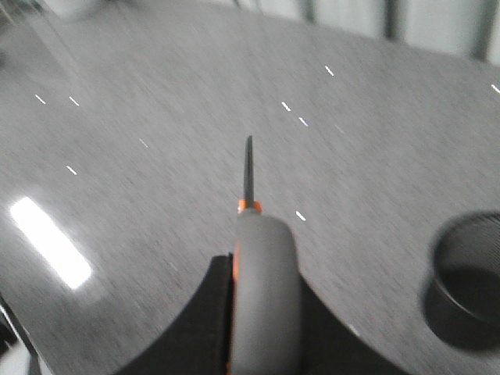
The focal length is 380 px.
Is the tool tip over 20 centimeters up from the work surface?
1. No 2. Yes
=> 2.
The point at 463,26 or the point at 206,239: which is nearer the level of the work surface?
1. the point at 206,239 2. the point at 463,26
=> 1.
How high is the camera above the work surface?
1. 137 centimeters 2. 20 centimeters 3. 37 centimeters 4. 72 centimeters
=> 3.
